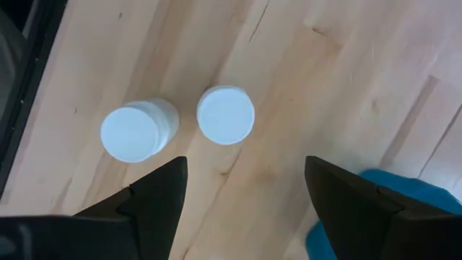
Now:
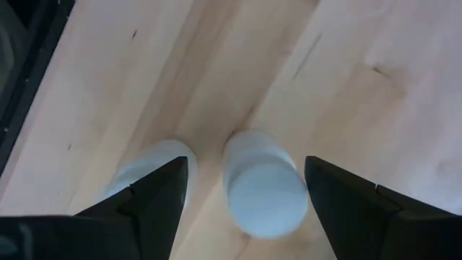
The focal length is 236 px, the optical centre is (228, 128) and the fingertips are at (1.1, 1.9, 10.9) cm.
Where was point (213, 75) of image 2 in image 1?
[186, 42]
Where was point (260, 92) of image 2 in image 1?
[223, 54]
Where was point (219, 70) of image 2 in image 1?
[190, 38]
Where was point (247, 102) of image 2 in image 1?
[215, 63]
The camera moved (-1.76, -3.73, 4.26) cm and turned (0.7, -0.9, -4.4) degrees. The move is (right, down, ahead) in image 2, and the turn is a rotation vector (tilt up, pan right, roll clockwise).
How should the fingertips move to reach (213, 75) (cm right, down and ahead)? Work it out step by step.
Same point in image 1: (186, 42)
Lens distortion: small
Without the rotation = (186, 42) rotated by (-0.7, 0.9, 4.4) degrees = (197, 43)
Parallax in y = 43 - 75 = -32 px
Pixels from centre = 43 - 128 = -85 px
Depth = (focal length * move down - pixels from centre * move ahead) / parallax = (236 * (-3.73) - (-85) * 4.26) / (-32) = (-880.28 - (-362.1)) / (-32) = -518.18 / (-32) = 16.2 cm
Right of the camera = (x - centre x) * depth / focal length = (213 - 228) * 16.2 / 236 = -1.0 cm
Down from the camera = (y - centre y) * depth / focal length = (75 - 128) * 16.2 / 236 = -3.6 cm
From the fingertips = (right, down, depth) - fingertips = (-1.0, -3.6, 16.2) - (1.1, 1.9, 10.9) = (-2.1, -5.5, 5.3) cm
Would closing now pinch that exact spot? no
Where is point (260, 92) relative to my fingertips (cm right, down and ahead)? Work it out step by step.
Same point in image 1: (223, 54)
Lens distortion: small
Without the rotation = (223, 54) rotated by (-0.7, 0.9, 4.4) degrees = (232, 57)
Parallax in y = 57 - 92 = -35 px
Pixels from centre = 57 - 128 = -71 px
Depth = (focal length * move down - pixels from centre * move ahead) / parallax = (236 * (-3.73) - (-71) * 4.26) / (-35) = (-880.28 - (-302.46)) / (-35) = -577.82 / (-35) = 16.5 cm
Right of the camera = (x - centre x) * depth / focal length = (260 - 228) * 16.5 / 236 = 2.2 cm
Down from the camera = (y - centre y) * depth / focal length = (92 - 128) * 16.5 / 236 = -2.5 cm
From the fingertips = (right, down, depth) - fingertips = (2.2, -2.5, 16.5) - (1.1, 1.9, 10.9) = (1.1, -4.4, 5.6) cm
Would closing now pinch that exact spot? no
